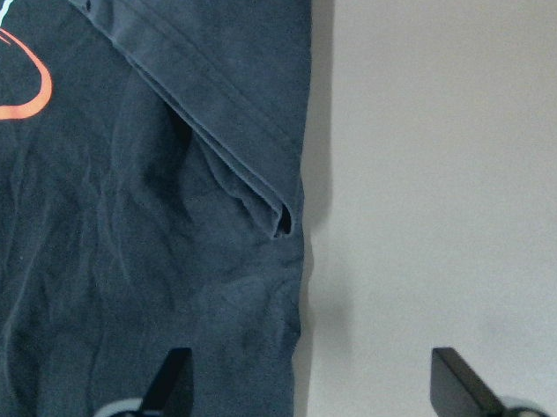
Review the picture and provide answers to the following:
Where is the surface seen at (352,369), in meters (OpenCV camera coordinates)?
(0.035, 0.076, 0.192)

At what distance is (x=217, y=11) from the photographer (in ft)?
0.635

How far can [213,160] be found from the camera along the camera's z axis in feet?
0.655

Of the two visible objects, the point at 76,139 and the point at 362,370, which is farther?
the point at 76,139

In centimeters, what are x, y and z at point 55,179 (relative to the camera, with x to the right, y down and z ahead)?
(-12.0, -1.5, 21.9)

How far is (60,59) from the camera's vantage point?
230 millimetres

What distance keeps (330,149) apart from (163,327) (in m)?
0.122

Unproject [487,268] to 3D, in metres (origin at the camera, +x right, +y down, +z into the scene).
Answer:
(0.099, 0.029, 0.193)

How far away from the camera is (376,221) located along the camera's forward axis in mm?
203

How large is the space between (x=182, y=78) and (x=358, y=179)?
9.8 centimetres

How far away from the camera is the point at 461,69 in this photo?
21.0 centimetres

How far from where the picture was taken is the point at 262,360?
18.9cm

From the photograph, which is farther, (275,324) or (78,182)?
(78,182)

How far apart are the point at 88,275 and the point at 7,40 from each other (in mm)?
149

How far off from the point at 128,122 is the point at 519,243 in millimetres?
200

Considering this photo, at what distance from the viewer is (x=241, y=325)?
19.2 centimetres

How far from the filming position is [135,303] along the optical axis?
0.202 meters

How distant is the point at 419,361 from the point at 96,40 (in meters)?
0.239

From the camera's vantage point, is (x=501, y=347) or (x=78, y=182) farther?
(x=78, y=182)

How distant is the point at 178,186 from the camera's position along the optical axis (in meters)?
0.206

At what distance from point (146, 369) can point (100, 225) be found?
75 millimetres
